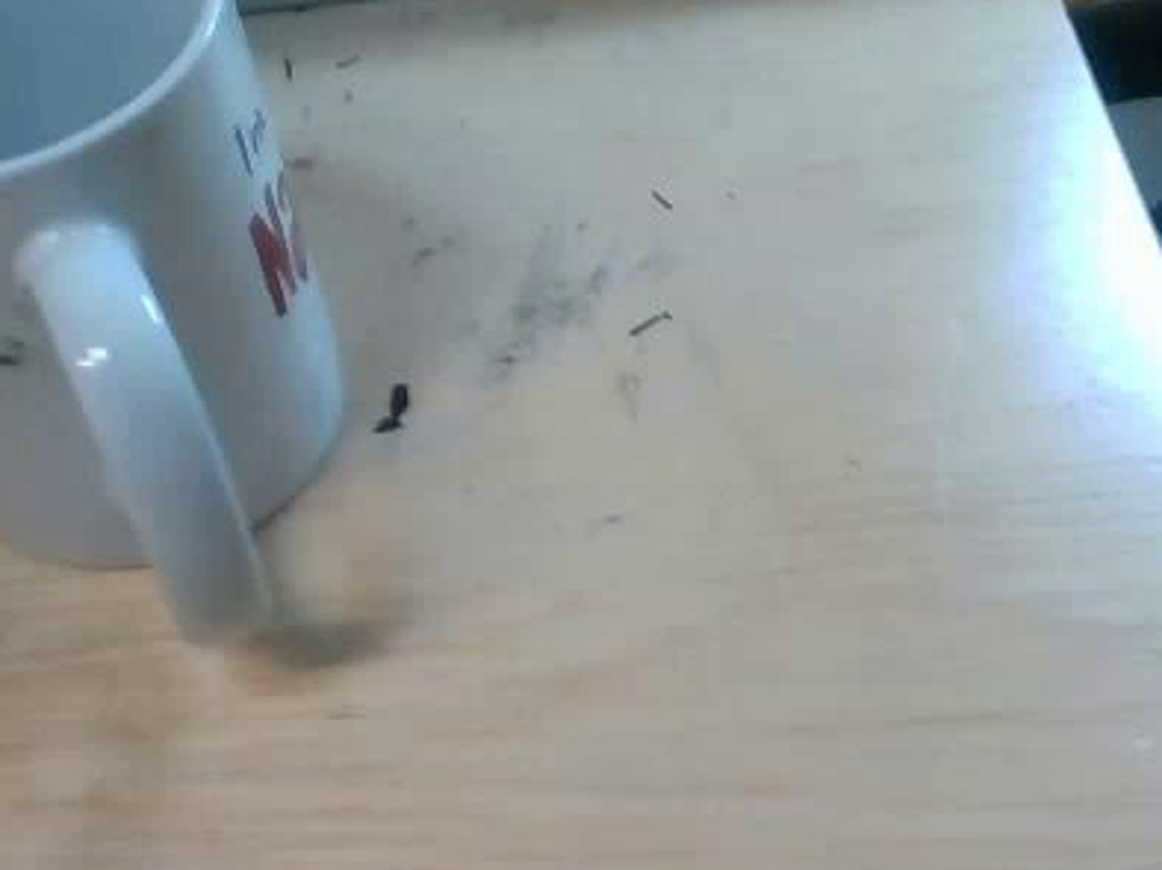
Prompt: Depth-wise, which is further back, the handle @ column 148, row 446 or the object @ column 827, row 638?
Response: the object @ column 827, row 638

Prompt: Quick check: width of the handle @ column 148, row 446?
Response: 1.7 centimetres

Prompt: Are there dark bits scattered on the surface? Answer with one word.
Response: Yes

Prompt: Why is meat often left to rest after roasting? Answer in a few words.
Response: So it keeps its juices

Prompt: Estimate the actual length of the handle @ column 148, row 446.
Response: 7.0 centimetres

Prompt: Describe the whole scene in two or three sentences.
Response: A white mug with partly visible lettering stands at the left of a pale, wood-grained surface. Small dark bits and grey smudges are scattered beside it, and bright light reflects off the surface on the right.

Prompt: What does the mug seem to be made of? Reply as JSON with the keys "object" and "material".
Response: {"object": "mug", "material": "ceramic"}

